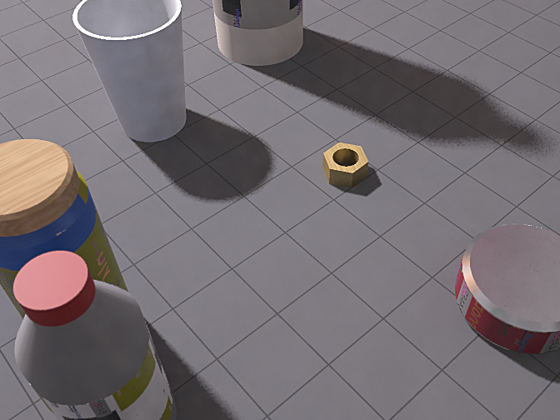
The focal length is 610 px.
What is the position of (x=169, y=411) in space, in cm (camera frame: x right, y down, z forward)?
(-6.2, 11.4, 34.6)

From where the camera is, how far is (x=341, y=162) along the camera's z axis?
1.643ft

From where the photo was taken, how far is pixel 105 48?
1.471 ft

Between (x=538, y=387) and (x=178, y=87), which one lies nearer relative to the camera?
(x=538, y=387)

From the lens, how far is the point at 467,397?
36.4 centimetres

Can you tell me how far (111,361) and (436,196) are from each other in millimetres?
293

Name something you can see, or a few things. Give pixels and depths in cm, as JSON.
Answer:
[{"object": "nut", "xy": [347, 157], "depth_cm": 49.7}, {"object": "can", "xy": [525, 288], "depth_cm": 37.3}, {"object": "cup", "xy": [137, 62], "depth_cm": 45.7}, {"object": "bottle", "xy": [87, 345], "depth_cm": 26.6}]

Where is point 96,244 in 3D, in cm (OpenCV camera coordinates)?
(-9.8, 1.8, 32.8)

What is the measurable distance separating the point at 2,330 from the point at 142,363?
0.537 ft

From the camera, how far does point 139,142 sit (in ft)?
1.73

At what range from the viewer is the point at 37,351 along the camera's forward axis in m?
0.27

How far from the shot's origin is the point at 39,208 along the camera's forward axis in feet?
0.94

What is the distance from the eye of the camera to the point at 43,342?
264mm

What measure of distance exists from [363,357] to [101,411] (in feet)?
0.55

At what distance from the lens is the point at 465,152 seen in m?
0.51

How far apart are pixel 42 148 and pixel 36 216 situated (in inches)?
1.66
